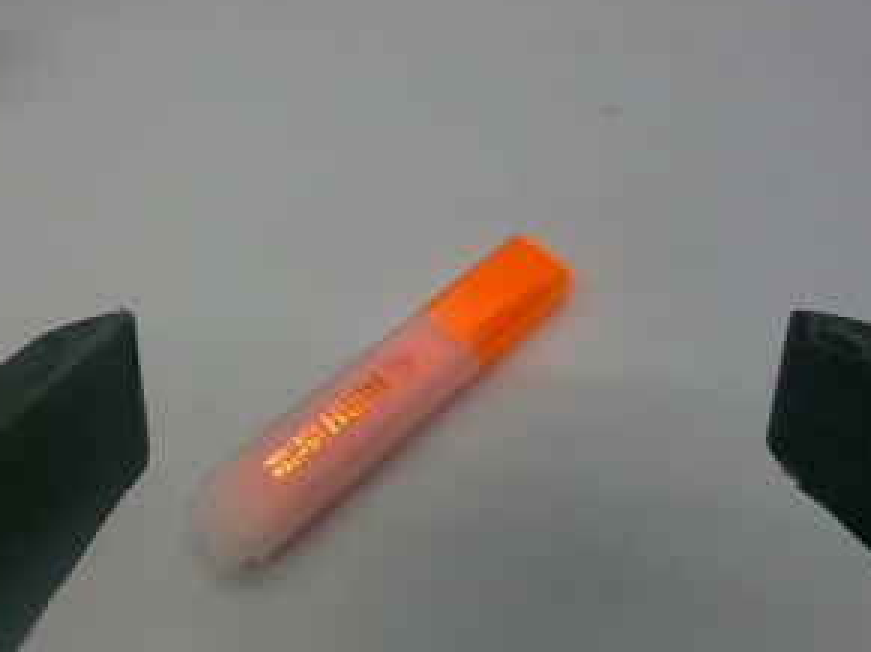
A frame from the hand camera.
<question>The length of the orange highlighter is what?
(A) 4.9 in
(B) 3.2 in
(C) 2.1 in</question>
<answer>(A) 4.9 in</answer>
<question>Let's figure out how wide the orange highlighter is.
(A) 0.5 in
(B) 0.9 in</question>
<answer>(B) 0.9 in</answer>
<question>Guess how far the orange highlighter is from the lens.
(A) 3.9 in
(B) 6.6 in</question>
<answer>(B) 6.6 in</answer>
